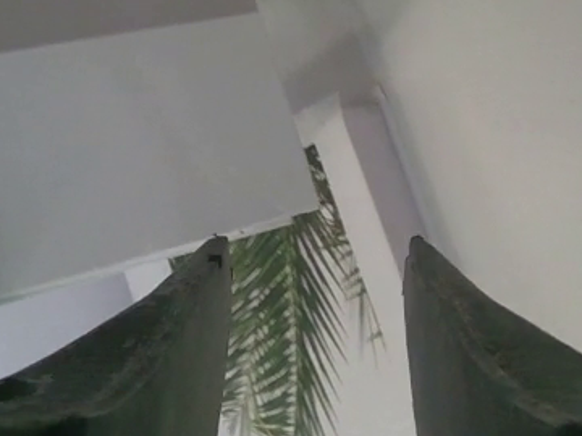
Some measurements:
(1) For this photo, is the spot at (x=198, y=288) or the spot at (x=144, y=12) closer to the camera?
Solution: the spot at (x=198, y=288)
(2) For this photo, is the spot at (x=136, y=202) or the spot at (x=403, y=260) closer to the camera?
Solution: the spot at (x=136, y=202)
(3) For this photo, is the spot at (x=317, y=417) or the spot at (x=569, y=52) closer to the camera?
Solution: the spot at (x=569, y=52)
(4) Depth to the spot at (x=244, y=188), please. Measure in cm.
Solution: 28.4 centimetres
(5) Give me the direct distance from the spot at (x=317, y=417) to the spot at (x=198, y=288). Measure in cm.
Solution: 28.3 centimetres
